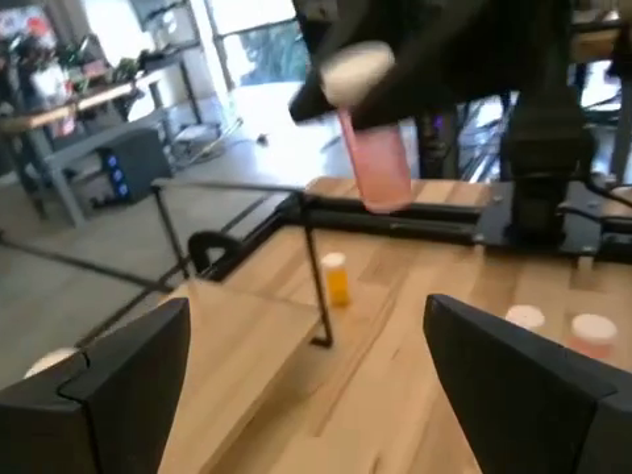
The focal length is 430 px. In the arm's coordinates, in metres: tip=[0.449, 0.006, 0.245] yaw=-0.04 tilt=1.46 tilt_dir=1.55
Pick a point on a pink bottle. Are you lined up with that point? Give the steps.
Pink bottle: pixel (358, 66)
Spot straight below the gripper: below the image
Gap right in the image ≈ 0.033 m
Gap up in the image ≈ 0.076 m
Image right, in the arm's axes = (cos(yaw), sin(yaw)) = (cos(-0.04), sin(-0.04)) = (0.999, -0.040)
Image up, in the arm's axes = (-sin(yaw), cos(yaw)) = (0.040, 0.999)
Move = gap right × image right + gap up × image up = 0.033 × (0.999, -0.040) + 0.076 × (0.040, 0.999) = (0.036, 0.075) m
Goal = tip + move = (0.449, 0.006) + (0.036, 0.075) = (0.485, 0.081) m
Length of the move = √(0.036² + 0.075²) = 0.083 m
Lined up (within 0.02 m)? 0.083 ≥ 0.02, so no
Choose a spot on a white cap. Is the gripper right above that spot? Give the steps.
White cap: pixel (595, 329)
Spot straight below the gripper: below the image
Gap right in the image ≈ 0.207 m
Gap up in the image ≈ 0.165 m
Image right, in the arm's axes = (cos(yaw), sin(yaw)) = (cos(-0.04), sin(-0.04)) = (0.999, -0.040)
Image up, in the arm's axes = (-sin(yaw), cos(yaw)) = (0.040, 0.999)
Move = gap right × image right + gap up × image up = 0.207 × (0.999, -0.040) + 0.165 × (0.040, 0.999) = (0.213, 0.157) m
Goal = tip + move = (0.449, 0.006) + (0.213, 0.157) = (0.662, 0.163) m
Length of the move = √(0.213² + 0.157²) = 0.265 m
Lined up (within 0.02 m)? 0.265 ≥ 0.02, so no
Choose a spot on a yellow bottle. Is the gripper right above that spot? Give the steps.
Yellow bottle: pixel (335, 258)
Spot straight below the gripper: below the image
Gap right in the image ≈ 0.033 m
Gap up in the image ≈ 0.335 m
Image right, in the arm's axes = (cos(yaw), sin(yaw)) = (cos(-0.04), sin(-0.04)) = (0.999, -0.040)
Image up, in the arm's axes = (-sin(yaw), cos(yaw)) = (0.040, 0.999)
Move = gap right × image right + gap up × image up = 0.033 × (0.999, -0.040) + 0.335 × (0.040, 0.999) = (0.046, 0.333) m
Goal = tip + move = (0.449, 0.006) + (0.046, 0.333) = (0.495, 0.339) m
Length of the move = √(0.046² + 0.333²) = 0.336 m
Lined up (within 0.02 m)? 0.336 ≥ 0.02, so no
